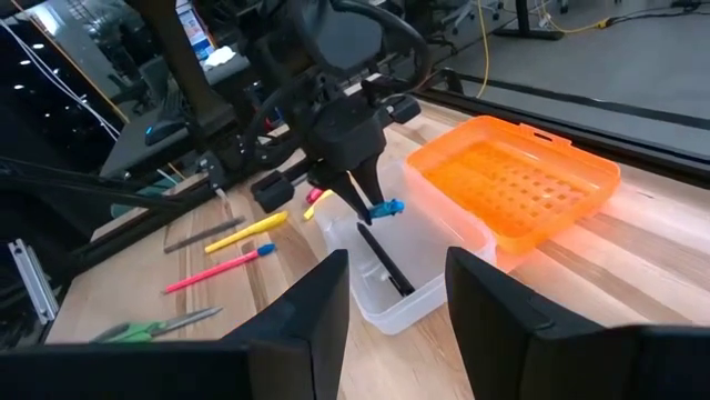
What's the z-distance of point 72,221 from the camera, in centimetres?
It's roughly 224.5 cm from the lens.
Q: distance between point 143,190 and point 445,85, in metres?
About 0.624 m, straight-line.
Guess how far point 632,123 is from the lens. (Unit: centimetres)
Roughly 178.4 cm.
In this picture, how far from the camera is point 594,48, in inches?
Its depth is about 100.8 in.
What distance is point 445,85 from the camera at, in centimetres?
66.3 cm, roughly.
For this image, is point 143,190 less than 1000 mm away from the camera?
Yep.
